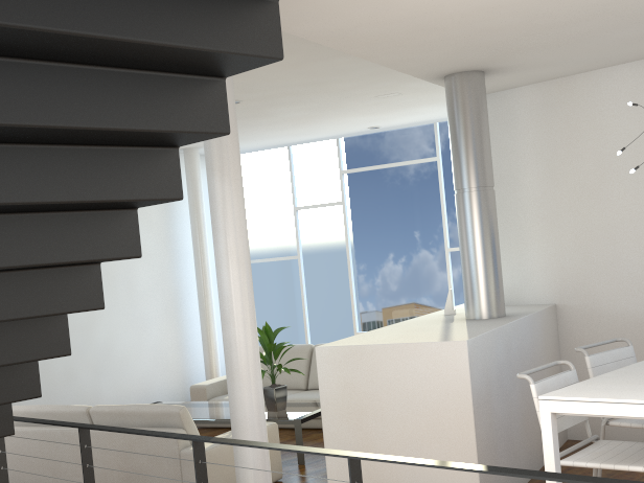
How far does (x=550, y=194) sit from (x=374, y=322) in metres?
3.63

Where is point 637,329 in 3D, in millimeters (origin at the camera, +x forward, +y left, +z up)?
(5435, -1818, -513)

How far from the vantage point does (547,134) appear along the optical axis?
576 centimetres

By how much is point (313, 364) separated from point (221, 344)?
2.22 metres

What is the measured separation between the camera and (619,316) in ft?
18.1

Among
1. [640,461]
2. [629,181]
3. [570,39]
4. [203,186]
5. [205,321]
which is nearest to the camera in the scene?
[640,461]

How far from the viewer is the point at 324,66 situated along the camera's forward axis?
563 cm

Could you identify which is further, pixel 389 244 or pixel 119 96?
pixel 389 244

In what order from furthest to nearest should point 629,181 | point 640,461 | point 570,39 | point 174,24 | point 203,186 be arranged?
point 203,186
point 629,181
point 570,39
point 640,461
point 174,24

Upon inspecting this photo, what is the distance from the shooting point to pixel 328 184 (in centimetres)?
929

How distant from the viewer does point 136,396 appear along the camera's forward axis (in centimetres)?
808

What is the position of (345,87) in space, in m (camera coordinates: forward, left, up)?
(6.40, -0.16, 1.05)

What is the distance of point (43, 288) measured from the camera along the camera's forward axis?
3.06m

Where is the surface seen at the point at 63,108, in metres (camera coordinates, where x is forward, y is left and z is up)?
(2.33, 0.65, 0.34)

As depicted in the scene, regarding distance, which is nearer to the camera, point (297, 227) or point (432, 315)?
point (432, 315)

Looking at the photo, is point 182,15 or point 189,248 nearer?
point 182,15

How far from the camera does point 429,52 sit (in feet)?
14.9

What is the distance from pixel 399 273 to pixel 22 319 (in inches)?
245

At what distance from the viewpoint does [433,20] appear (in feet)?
12.8

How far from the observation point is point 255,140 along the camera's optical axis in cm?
871

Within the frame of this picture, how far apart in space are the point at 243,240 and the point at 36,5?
1.90 metres

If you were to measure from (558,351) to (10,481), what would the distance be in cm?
337

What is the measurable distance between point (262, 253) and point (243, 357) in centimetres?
586
